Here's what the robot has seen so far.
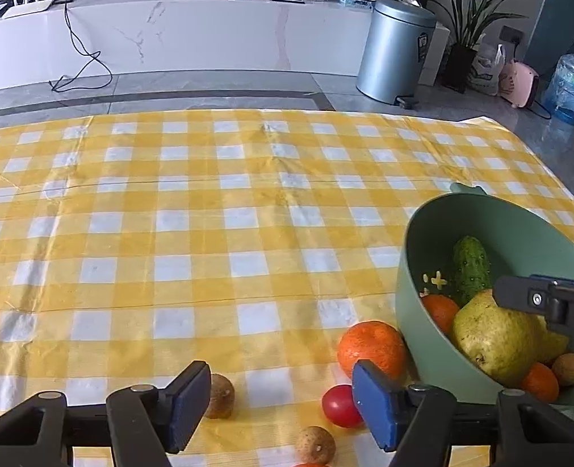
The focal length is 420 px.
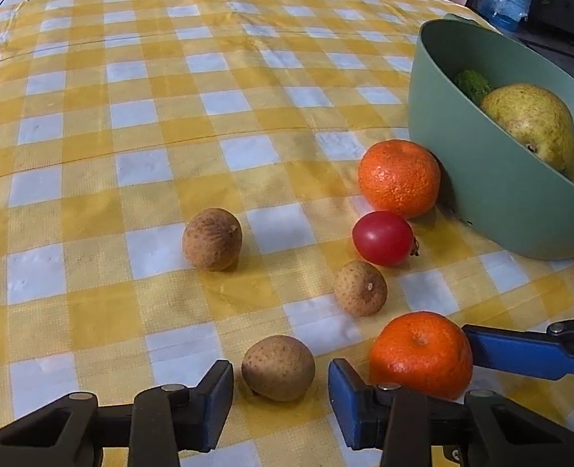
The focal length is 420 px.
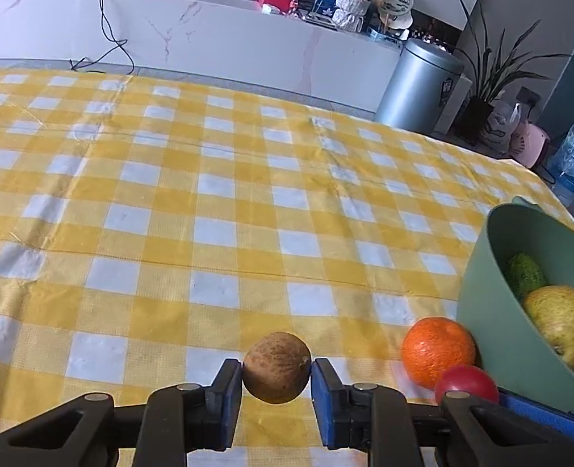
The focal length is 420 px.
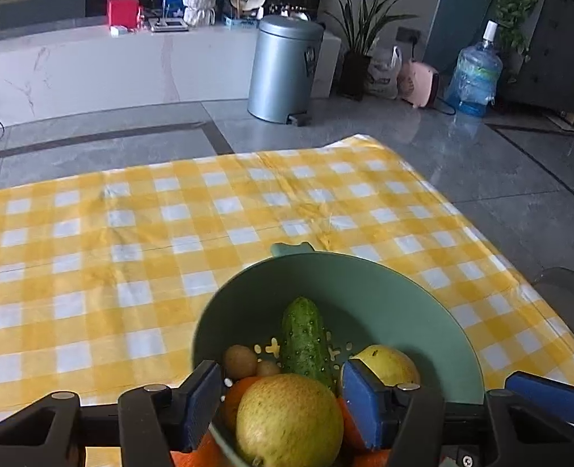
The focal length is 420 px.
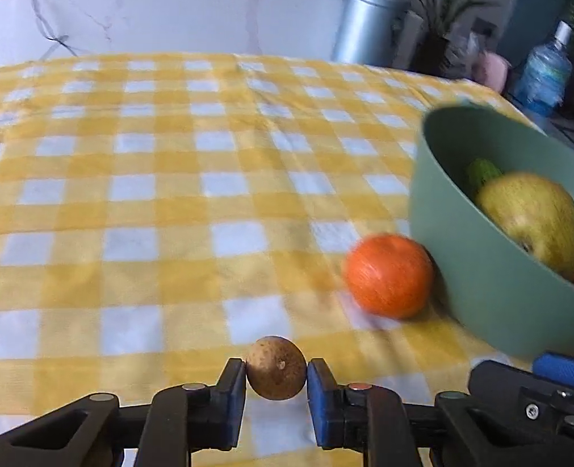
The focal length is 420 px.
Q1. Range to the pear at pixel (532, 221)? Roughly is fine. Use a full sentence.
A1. Seen from the camera, the pear at pixel (532, 221) lies at a depth of 16 cm.

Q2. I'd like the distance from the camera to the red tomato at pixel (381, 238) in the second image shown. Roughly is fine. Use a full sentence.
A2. The camera sees the red tomato at pixel (381, 238) in the second image shown at a depth of 20 cm.

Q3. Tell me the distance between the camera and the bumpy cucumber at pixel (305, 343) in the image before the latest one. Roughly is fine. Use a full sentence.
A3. As far as I can tell, the bumpy cucumber at pixel (305, 343) in the image before the latest one is 30 cm from the camera.

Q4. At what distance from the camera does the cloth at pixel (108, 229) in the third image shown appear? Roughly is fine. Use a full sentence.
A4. As far as I can tell, the cloth at pixel (108, 229) in the third image shown is 26 cm from the camera.

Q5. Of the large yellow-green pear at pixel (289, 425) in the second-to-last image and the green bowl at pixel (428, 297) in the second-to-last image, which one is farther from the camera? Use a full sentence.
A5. Between the green bowl at pixel (428, 297) in the second-to-last image and the large yellow-green pear at pixel (289, 425) in the second-to-last image, the more distant from the lens is the green bowl.

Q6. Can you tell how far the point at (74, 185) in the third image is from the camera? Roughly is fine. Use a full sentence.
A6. The point at (74, 185) in the third image sits 29 cm from the camera.

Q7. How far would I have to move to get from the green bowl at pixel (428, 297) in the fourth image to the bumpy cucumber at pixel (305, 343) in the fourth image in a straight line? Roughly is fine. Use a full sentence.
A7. The distance separating the green bowl at pixel (428, 297) in the fourth image and the bumpy cucumber at pixel (305, 343) in the fourth image is roughly 10 cm.

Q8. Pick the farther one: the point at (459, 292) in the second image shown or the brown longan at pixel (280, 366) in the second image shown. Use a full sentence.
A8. Of the point at (459, 292) in the second image shown and the brown longan at pixel (280, 366) in the second image shown, the one farther from the camera is the point at (459, 292) in the second image shown.

